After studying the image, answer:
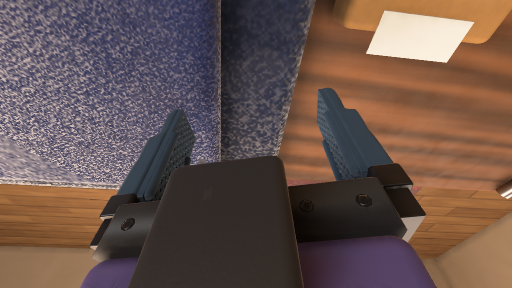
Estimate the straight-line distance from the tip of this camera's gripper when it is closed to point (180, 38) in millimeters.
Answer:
70

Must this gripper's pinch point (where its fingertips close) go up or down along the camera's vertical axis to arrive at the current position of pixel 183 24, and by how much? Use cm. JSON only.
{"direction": "up", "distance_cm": 5.5}

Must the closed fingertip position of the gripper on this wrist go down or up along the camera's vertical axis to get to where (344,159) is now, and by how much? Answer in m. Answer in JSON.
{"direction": "down", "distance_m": 0.028}

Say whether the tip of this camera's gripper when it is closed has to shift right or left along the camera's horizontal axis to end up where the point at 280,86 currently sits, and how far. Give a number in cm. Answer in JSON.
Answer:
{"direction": "right", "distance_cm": 2.5}

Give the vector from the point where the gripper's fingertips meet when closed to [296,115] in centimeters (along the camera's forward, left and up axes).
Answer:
(9.9, -5.2, 1.3)

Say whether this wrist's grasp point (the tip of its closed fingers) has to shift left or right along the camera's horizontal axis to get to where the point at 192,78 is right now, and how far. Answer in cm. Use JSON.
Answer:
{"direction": "left", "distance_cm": 4.4}

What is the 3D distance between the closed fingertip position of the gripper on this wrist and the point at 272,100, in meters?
0.05

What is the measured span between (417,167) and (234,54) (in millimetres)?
319

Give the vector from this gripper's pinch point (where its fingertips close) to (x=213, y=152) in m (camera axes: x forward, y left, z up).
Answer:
(0.055, 0.039, -0.029)

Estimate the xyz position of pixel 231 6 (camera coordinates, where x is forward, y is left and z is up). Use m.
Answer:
(0.153, 0.018, 0.099)

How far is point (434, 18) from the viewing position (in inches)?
6.06

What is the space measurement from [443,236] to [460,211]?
44.9 centimetres

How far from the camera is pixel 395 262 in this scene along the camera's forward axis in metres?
0.05

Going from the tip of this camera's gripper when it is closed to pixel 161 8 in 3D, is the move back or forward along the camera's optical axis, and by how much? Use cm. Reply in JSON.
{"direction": "back", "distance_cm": 2.8}

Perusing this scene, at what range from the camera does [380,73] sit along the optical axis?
223mm

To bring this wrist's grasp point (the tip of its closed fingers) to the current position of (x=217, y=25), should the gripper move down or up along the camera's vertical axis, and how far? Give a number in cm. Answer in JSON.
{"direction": "up", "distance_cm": 5.9}

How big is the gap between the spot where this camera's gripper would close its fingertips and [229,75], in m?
0.05

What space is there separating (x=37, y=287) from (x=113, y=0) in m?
2.75

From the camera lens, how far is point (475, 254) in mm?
1961

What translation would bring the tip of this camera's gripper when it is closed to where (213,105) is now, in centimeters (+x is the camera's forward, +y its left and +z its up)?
(2.1, 3.3, 1.1)
